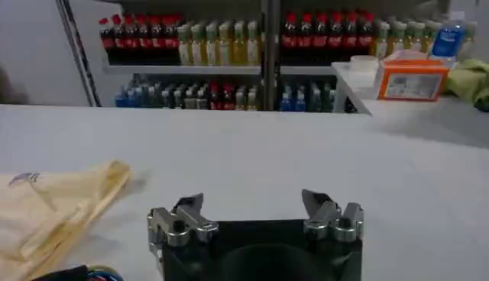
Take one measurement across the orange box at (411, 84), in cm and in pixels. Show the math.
Physical span ≈ 10.6 cm
Edges: (411, 59), (411, 100)
Apparent span = 100 - 59 = 41 px
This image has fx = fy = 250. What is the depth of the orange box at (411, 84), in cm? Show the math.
Depth = focal length × physical span / apparent span = 250 × 10.6 / 41 = 64.6 cm
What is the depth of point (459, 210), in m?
0.330
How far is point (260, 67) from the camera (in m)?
1.296
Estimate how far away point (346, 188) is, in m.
0.372
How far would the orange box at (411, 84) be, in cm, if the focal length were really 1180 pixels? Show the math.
Depth = focal length × physical span / apparent span = 1180 × 10.6 / 41 = 305.1 cm
